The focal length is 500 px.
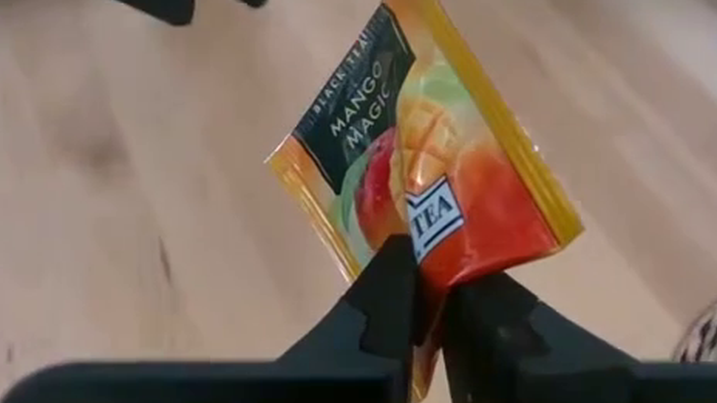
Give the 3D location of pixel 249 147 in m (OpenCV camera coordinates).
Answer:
(-0.071, -0.036, 0.332)

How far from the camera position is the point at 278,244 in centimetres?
30.1

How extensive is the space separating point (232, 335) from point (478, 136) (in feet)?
0.730

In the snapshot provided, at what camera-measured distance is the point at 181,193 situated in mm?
318

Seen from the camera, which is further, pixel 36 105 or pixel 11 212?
pixel 36 105

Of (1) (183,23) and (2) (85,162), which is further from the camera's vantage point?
(2) (85,162)

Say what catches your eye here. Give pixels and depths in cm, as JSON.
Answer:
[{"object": "sachet", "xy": [414, 190], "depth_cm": 10.1}]

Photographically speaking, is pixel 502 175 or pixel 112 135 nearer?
pixel 502 175

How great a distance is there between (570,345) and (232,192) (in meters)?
0.277

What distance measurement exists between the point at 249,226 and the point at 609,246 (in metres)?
0.218

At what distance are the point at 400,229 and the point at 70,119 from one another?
31.8 centimetres

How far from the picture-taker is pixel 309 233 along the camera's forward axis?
0.998 feet

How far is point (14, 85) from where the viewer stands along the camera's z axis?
358mm

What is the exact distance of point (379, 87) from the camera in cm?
12.0

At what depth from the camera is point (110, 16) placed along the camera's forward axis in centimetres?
38.7

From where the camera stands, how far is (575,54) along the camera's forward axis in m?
0.364

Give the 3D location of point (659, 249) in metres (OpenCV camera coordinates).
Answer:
(0.182, 0.029, 0.295)

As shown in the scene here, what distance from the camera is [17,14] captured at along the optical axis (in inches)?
15.31
